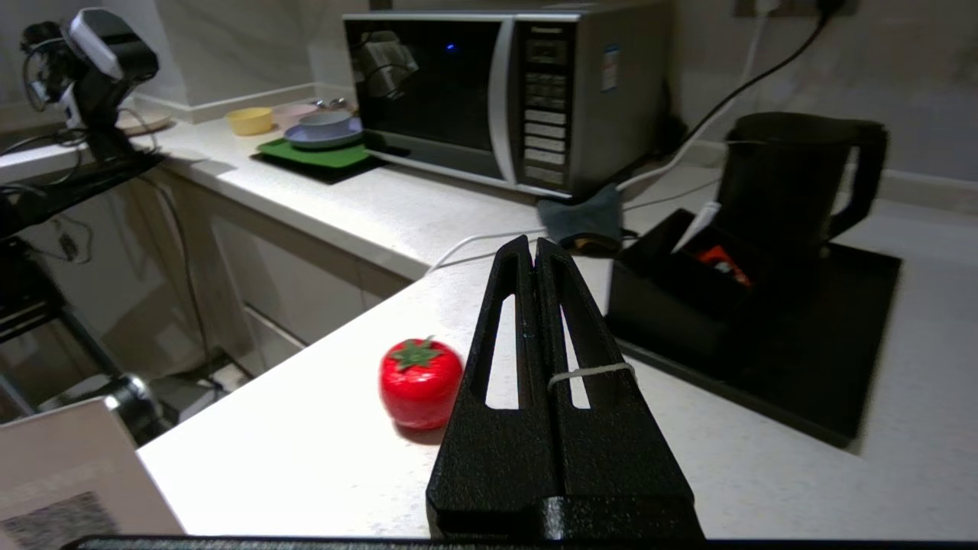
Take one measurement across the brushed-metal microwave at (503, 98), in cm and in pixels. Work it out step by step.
Real size ≈ 56.0 cm
Edge pixels: (357, 98), (662, 98)
Size in pixels = 662 - 357 = 305 px
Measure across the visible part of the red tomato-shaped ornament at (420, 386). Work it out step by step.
Real size ≈ 7.5 cm
Edge pixels: (420, 339), (420, 428)
Size in pixels = 428 - 339 = 89 px
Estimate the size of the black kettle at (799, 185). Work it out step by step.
Real size ≈ 16.0 cm
Edge pixels: (787, 260), (811, 115)
Size in pixels = sqrt((811 - 787)^2 + (260 - 115)^2) = 147 px
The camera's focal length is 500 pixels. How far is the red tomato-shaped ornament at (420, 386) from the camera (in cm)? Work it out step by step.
Distance = focal length * real size / size in pixels = 500 * 7.5 / 89 = 42.1 cm
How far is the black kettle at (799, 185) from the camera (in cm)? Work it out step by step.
Distance = focal length * real size / size in pixels = 500 * 16.0 / 147 = 54.4 cm
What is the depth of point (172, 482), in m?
0.40
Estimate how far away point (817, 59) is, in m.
0.79
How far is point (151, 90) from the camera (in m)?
1.42
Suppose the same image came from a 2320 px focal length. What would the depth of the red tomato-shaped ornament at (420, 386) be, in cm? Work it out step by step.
Distance = focal length * real size / size in pixels = 2320 * 7.5 / 89 = 195.5 cm
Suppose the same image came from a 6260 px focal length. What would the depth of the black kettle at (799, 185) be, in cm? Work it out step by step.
Distance = focal length * real size / size in pixels = 6260 * 16.0 / 147 = 681.4 cm
